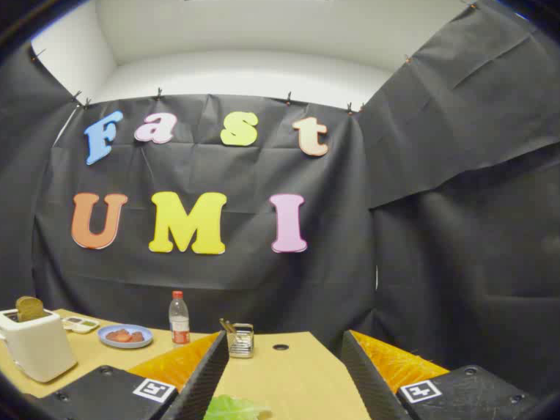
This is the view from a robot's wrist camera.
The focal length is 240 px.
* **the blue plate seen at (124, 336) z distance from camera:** 54.2 centimeters
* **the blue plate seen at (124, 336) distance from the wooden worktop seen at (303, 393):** 60.6 centimeters
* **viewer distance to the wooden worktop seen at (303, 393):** 36.0 centimeters
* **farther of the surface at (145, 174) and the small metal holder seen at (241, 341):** The surface at (145, 174)
